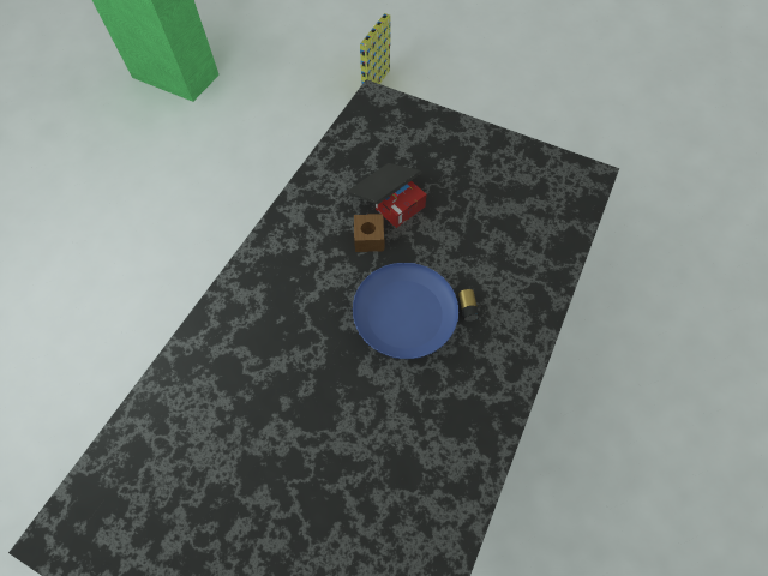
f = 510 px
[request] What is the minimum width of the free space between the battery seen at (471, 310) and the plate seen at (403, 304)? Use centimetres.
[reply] 1.1
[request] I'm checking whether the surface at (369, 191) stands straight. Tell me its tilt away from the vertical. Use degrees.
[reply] 58
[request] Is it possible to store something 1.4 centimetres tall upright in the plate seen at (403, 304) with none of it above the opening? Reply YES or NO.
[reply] YES
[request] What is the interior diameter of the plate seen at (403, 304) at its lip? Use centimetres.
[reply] 22.2
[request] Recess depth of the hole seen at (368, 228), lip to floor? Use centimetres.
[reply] 2.5
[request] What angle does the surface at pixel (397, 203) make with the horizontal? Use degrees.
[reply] 0
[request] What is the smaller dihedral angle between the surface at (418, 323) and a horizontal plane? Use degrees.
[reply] 0
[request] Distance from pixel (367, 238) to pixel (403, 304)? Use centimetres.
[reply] 16.9
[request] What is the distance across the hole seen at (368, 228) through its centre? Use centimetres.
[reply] 3.3
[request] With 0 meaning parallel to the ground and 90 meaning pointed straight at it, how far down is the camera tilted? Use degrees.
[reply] 62
